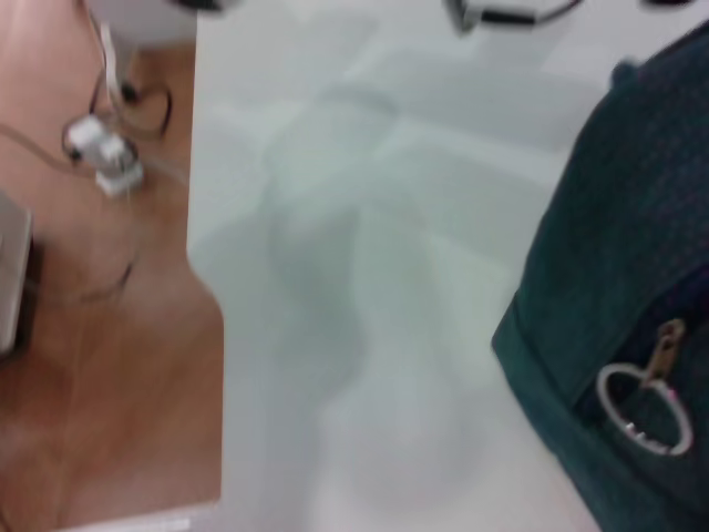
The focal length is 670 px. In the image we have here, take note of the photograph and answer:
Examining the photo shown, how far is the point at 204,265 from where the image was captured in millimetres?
400

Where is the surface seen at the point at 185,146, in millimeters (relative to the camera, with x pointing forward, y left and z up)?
(1490, 390, 271)

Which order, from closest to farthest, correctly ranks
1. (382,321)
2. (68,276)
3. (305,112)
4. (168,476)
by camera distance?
1. (382,321)
2. (305,112)
3. (168,476)
4. (68,276)

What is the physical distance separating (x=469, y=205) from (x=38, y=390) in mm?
1147

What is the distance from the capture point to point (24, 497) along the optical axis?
117.7 centimetres

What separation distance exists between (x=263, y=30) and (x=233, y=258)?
0.213 metres

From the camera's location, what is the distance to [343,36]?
498 millimetres

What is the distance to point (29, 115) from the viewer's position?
1603 millimetres

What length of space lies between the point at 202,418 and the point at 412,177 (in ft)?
2.922

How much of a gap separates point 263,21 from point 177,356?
860 millimetres

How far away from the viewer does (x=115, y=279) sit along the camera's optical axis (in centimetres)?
138.1

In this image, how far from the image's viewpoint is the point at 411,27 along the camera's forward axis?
19.38 inches

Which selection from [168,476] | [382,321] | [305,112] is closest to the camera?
[382,321]

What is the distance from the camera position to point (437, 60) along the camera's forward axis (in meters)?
0.468

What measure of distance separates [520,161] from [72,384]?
1.113m

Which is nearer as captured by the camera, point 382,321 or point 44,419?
point 382,321

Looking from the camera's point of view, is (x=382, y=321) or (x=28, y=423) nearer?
(x=382, y=321)

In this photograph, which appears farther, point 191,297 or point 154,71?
point 154,71

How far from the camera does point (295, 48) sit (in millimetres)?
500

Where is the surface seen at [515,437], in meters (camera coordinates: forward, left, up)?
(0.314, -0.072, -0.078)

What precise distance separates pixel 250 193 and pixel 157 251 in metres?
1.040

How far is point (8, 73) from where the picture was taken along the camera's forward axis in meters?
1.704

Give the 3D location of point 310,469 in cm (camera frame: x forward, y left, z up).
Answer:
(32.1, 2.4, -9.5)
